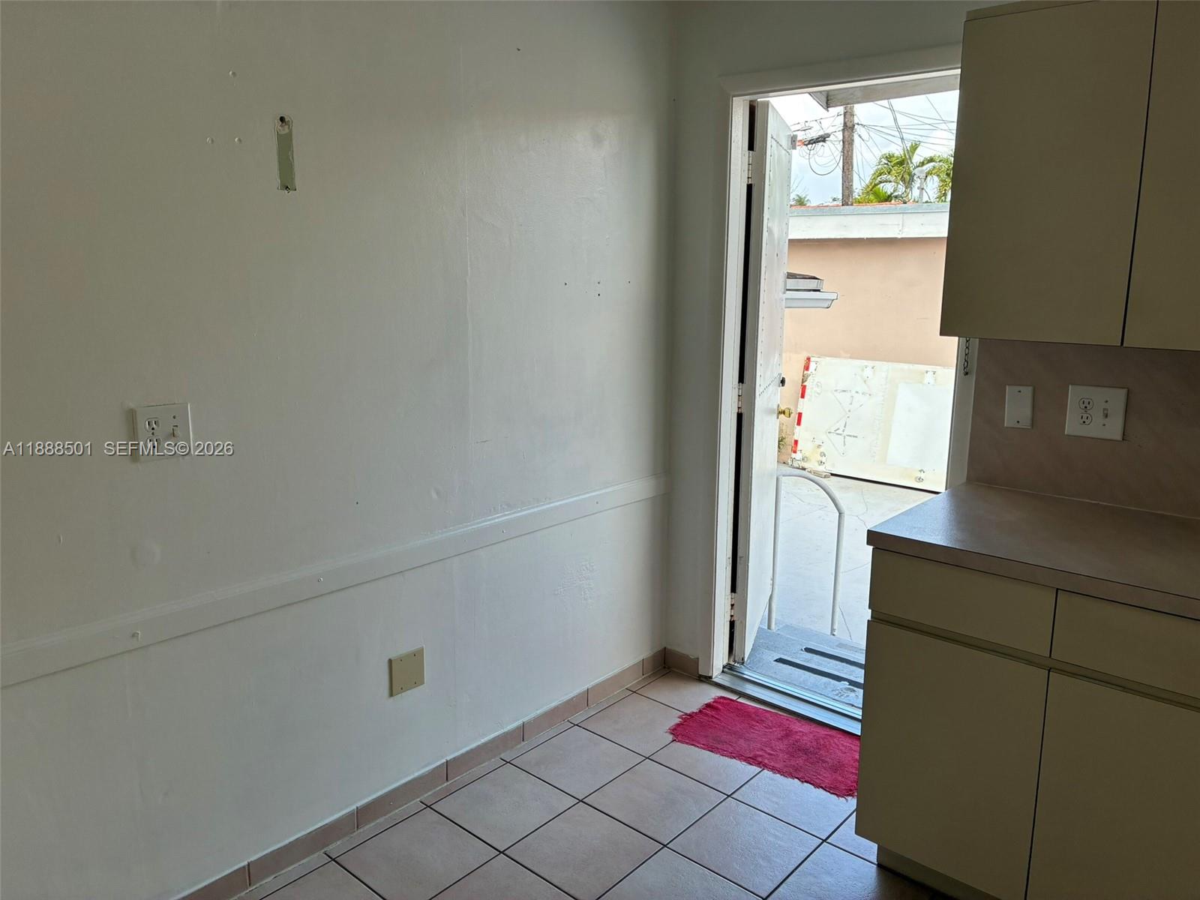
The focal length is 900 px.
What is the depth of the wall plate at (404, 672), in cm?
253.8
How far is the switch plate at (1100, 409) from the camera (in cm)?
234.4
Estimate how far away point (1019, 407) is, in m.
2.468
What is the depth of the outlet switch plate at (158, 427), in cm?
194.4
